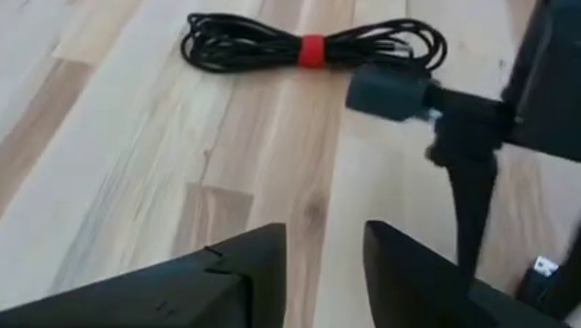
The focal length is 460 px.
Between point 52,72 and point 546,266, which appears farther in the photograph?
point 52,72

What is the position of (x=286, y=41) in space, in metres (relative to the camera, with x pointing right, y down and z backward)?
(-0.003, -0.090, -0.334)

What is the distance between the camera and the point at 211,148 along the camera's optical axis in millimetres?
290

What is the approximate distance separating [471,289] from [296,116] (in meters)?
0.249

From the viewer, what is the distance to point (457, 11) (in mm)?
410

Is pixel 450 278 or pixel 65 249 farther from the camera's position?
pixel 65 249

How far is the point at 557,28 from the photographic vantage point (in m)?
0.142

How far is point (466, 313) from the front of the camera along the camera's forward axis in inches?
2.49

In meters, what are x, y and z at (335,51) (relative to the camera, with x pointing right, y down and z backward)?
(0.033, -0.082, -0.333)

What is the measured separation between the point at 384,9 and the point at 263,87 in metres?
0.150

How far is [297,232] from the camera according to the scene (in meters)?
0.259

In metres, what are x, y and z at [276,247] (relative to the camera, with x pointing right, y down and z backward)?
(-0.003, 0.017, -0.093)

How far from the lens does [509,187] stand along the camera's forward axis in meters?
0.294

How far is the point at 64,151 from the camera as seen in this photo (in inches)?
10.93

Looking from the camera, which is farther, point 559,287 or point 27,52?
point 27,52

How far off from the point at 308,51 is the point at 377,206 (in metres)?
0.128

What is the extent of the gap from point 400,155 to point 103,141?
0.191 metres

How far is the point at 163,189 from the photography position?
0.268 metres

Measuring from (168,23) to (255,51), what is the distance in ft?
0.275

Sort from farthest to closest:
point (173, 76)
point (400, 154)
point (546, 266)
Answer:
point (173, 76) > point (400, 154) > point (546, 266)

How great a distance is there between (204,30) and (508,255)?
251mm

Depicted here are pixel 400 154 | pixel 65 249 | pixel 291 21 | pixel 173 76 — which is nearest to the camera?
pixel 65 249

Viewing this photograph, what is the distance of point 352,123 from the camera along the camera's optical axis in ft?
1.032
